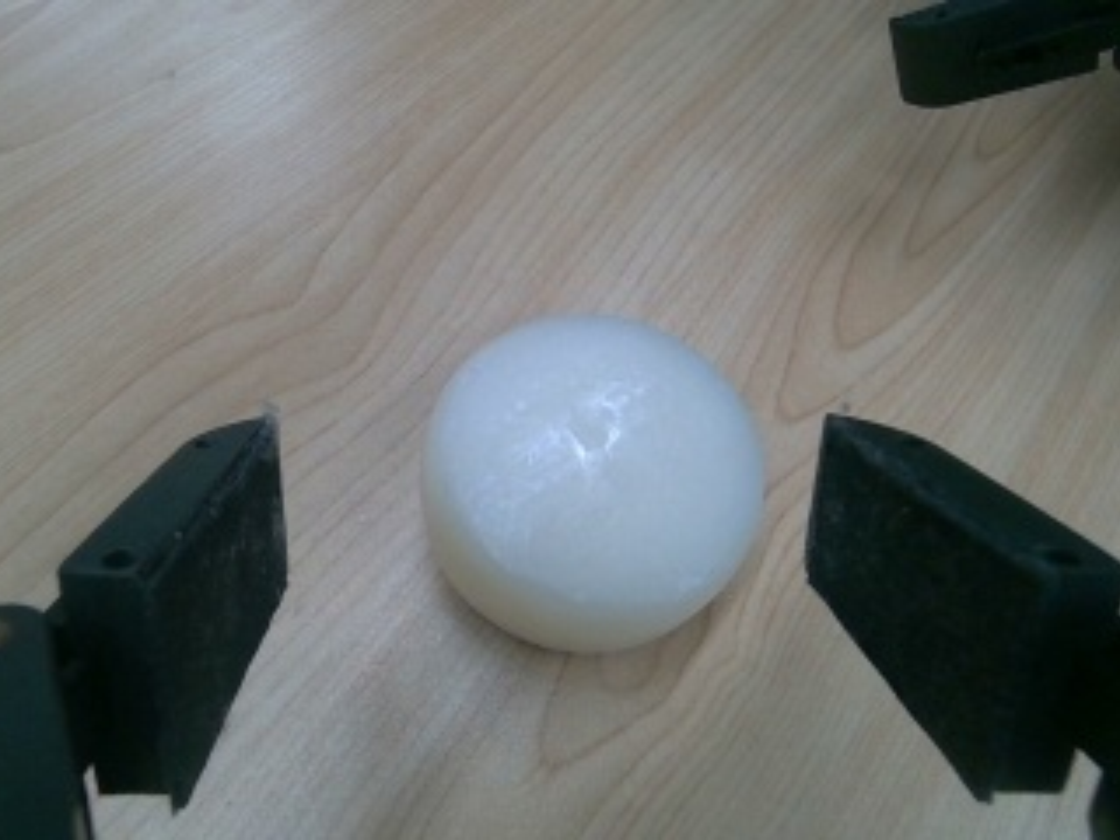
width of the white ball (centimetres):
6.2
